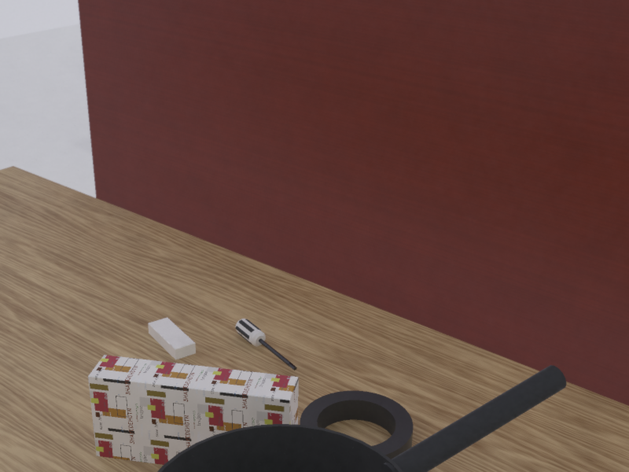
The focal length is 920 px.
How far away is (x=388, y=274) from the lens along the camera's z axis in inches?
53.11

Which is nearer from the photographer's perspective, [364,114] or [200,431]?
[200,431]

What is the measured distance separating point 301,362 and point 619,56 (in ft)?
1.616

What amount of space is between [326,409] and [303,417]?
0.029 meters

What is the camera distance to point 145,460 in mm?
864

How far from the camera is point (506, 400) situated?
2.400ft

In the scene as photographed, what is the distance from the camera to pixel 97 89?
1653mm

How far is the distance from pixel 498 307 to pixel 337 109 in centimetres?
35.7

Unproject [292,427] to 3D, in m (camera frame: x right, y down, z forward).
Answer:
(-0.018, 0.152, 0.730)

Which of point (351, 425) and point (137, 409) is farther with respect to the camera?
point (351, 425)

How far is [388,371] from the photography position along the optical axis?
1.013m

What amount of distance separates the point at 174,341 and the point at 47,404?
157 millimetres

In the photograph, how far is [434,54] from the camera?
1181 mm

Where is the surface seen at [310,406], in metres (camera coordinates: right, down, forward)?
(-0.004, 0.168, 0.910)

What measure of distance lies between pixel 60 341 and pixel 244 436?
0.412m

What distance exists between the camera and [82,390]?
3.190 ft

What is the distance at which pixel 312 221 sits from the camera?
4.641 feet

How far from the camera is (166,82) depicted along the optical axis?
1.530 m

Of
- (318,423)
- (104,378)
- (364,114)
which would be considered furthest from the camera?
(364,114)

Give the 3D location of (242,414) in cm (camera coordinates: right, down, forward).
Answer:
(-6.4, 15.9, 82.1)

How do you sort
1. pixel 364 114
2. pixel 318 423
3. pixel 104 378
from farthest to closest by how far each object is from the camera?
pixel 364 114
pixel 318 423
pixel 104 378

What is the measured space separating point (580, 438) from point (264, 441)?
351mm
